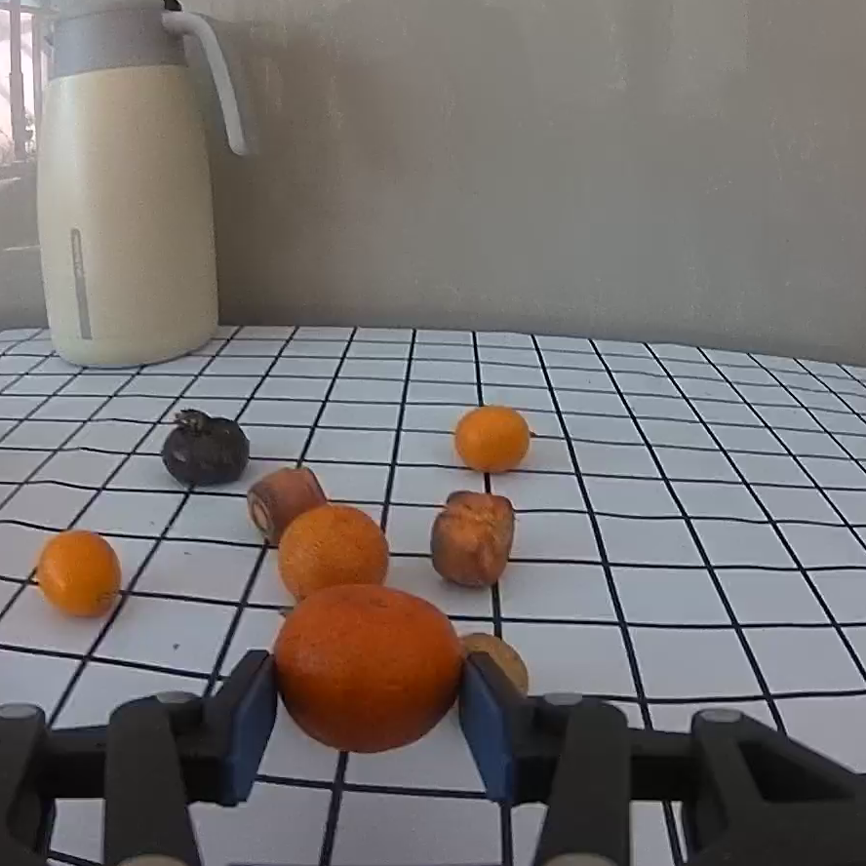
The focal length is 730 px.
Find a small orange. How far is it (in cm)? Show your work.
Position in the image: (368, 662)
Edges: (276, 668), (460, 668)
Size in pixels = 460 - 276 = 184 px
True size: about 3.4 cm
Distance from the camera = focal length * true size / size in pixels = 730 * 3.4 / 184 = 13.5 cm
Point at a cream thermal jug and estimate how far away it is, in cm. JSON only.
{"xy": [124, 200], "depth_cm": 44.1}
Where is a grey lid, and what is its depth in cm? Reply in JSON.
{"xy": [113, 33], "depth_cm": 39.2}
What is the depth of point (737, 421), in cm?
42.1
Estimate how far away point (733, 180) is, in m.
0.50
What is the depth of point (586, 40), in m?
0.47
